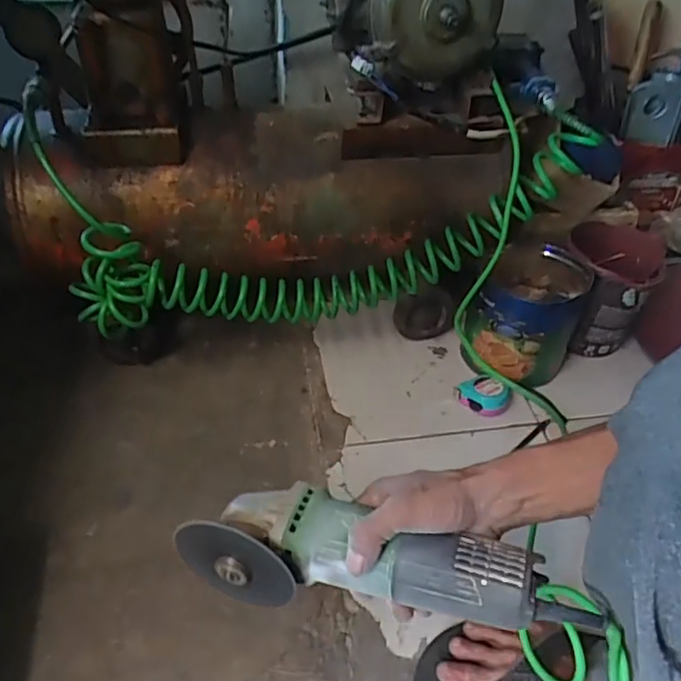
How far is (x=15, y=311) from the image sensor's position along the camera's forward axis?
3.133 ft

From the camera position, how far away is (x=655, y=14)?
1038 millimetres

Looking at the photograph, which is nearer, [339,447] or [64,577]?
[64,577]

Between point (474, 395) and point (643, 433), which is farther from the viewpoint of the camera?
point (474, 395)

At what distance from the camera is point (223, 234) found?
2.456 feet

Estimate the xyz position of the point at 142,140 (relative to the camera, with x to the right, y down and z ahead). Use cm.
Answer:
(-23.3, -23.6, 69.5)

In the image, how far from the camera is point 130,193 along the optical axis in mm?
708

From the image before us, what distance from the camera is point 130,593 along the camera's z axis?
61.2 cm

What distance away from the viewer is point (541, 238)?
2.968 ft

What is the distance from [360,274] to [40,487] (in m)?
0.485

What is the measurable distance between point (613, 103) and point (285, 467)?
90.8 cm

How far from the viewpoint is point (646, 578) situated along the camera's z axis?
0.308 metres

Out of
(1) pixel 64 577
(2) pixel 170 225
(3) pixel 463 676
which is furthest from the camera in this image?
(2) pixel 170 225

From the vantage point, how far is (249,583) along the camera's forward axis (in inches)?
18.17

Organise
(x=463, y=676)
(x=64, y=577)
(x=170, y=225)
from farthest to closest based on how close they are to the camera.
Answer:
(x=170, y=225)
(x=64, y=577)
(x=463, y=676)

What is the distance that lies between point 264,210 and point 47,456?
0.402 meters

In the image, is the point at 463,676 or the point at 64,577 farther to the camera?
the point at 64,577

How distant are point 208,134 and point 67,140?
16.8cm

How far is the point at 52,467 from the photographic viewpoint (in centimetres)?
71.2

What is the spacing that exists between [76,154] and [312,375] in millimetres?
417

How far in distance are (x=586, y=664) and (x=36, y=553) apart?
1.794 feet

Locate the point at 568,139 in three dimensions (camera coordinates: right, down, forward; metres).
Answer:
(0.288, -0.254, 0.747)

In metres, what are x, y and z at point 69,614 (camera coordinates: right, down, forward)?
(-0.272, 0.275, 0.593)
